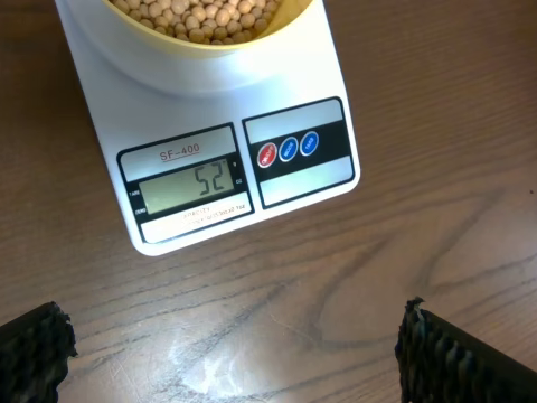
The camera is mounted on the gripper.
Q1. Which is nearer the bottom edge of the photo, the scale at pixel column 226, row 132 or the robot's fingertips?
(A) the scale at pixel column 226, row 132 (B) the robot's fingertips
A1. B

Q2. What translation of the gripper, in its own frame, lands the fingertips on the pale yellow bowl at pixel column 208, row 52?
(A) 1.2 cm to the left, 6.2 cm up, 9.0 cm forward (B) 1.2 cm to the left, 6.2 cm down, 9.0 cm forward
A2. A

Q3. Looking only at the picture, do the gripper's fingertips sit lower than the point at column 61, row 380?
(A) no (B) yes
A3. A

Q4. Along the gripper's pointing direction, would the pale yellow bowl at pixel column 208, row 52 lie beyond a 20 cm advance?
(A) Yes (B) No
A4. B

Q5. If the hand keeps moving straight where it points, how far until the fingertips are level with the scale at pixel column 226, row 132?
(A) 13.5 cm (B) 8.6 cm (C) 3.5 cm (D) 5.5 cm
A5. A

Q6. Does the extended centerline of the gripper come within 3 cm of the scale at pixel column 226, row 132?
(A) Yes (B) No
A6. A

